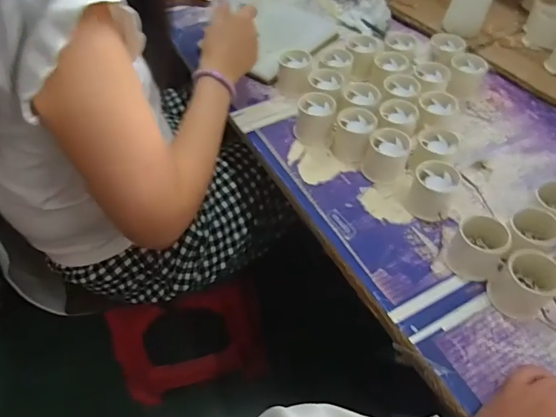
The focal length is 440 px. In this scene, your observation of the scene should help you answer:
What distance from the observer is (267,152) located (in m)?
0.616

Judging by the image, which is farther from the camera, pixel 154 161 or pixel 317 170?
pixel 317 170

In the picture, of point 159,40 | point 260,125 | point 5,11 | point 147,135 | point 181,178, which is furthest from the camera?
point 260,125

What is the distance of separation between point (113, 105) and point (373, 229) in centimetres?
31.7

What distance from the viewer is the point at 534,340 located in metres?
0.440

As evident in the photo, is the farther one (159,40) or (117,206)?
(159,40)

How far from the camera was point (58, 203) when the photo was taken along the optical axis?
514 millimetres

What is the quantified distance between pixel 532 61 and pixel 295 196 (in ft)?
1.567

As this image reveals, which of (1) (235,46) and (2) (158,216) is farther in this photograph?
(1) (235,46)

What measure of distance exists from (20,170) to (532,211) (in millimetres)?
553

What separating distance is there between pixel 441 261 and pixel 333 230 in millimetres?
127

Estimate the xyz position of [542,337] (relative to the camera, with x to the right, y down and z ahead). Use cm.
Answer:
(26.7, 13.0, 44.2)

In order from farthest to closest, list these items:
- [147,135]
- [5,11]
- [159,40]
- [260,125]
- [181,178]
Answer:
[260,125], [159,40], [181,178], [147,135], [5,11]

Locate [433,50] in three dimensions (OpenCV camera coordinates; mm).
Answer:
(245, -250, 712)

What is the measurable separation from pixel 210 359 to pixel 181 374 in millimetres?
74

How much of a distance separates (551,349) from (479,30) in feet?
1.856

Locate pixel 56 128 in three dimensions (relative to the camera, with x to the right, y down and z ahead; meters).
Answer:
(-0.206, -0.073, 0.403)

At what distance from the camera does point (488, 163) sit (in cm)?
59.4

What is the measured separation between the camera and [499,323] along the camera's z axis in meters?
0.450

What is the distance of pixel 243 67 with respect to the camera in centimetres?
62.4

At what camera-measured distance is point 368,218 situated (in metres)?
0.535

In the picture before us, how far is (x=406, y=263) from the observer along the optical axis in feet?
1.627

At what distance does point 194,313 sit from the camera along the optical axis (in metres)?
0.971
